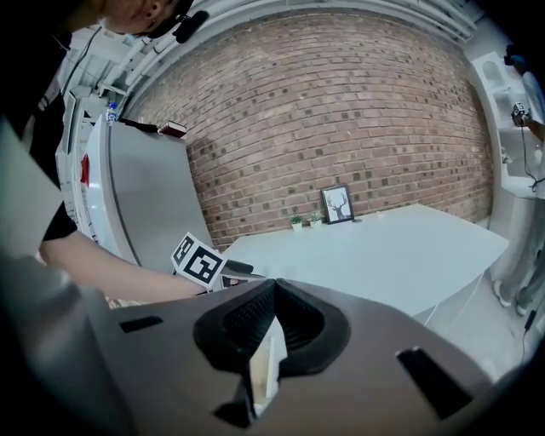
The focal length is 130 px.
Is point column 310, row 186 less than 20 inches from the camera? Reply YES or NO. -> NO
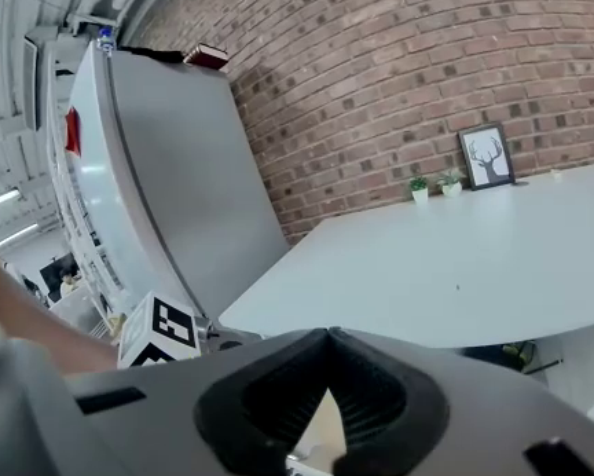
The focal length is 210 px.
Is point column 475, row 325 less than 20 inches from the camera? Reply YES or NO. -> YES
